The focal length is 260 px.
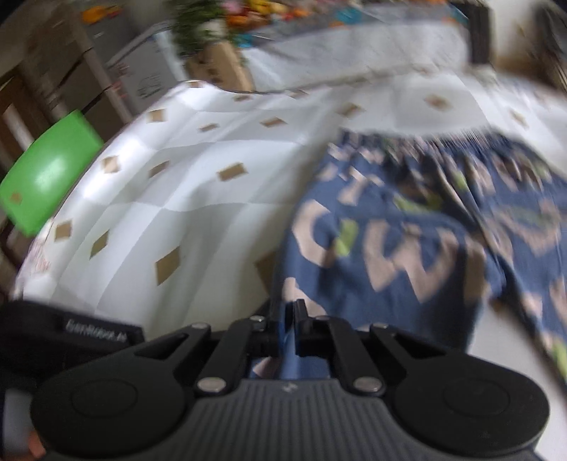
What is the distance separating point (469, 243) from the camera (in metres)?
0.169

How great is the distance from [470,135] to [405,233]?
0.231 metres

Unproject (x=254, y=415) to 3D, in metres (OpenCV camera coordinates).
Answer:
(-0.007, 0.035, 0.046)

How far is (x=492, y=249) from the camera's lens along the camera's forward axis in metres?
0.156

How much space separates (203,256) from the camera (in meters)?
0.273

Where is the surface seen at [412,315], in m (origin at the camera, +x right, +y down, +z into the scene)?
(0.080, 0.046, 0.156)

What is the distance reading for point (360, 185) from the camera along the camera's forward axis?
0.910 feet

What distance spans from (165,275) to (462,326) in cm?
30.4

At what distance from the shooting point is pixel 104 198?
45.6cm

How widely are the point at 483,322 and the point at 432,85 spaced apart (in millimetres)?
507

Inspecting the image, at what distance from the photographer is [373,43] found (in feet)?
3.257

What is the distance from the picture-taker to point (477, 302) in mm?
139

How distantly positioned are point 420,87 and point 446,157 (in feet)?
0.919

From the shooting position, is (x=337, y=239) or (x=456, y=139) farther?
(x=456, y=139)

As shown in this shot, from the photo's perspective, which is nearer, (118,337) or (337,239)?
(118,337)

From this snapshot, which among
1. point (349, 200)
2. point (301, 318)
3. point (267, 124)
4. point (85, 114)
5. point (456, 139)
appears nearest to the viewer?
point (301, 318)

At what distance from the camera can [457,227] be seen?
0.614ft

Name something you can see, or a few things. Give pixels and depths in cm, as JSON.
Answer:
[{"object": "checked tablecloth", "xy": [177, 212], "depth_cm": 37.1}, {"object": "plant", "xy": [198, 32], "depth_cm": 103.4}]
